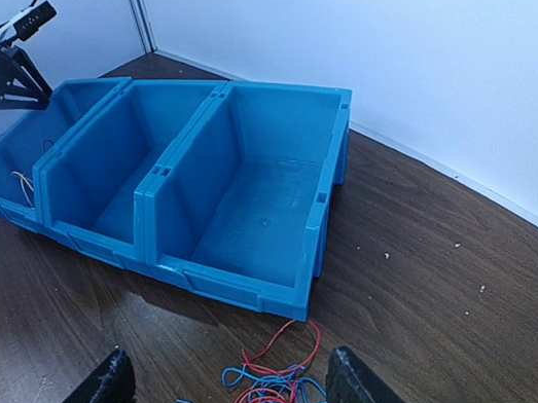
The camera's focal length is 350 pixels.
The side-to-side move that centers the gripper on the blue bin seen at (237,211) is 0.01m right.
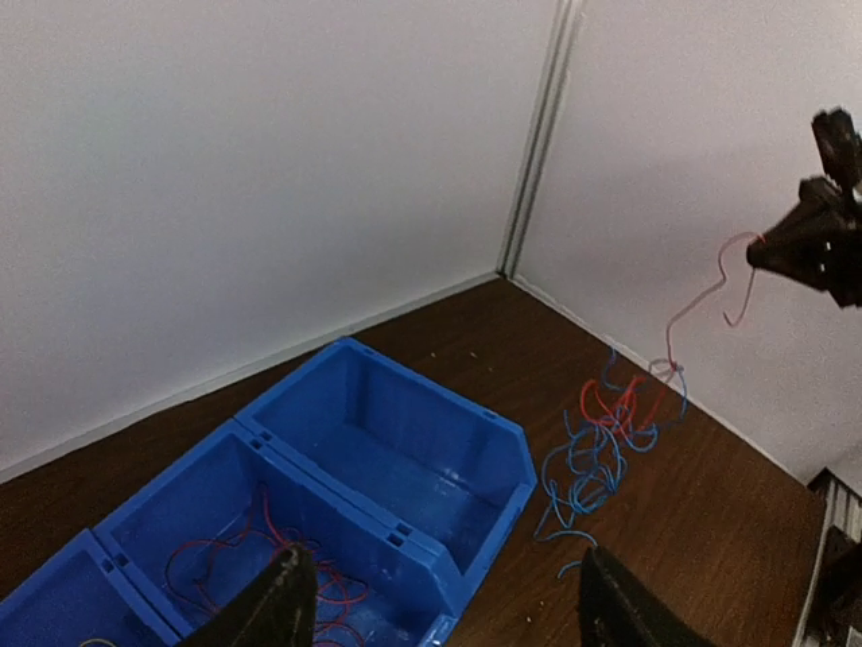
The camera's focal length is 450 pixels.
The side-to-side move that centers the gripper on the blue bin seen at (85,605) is 0.27m left.
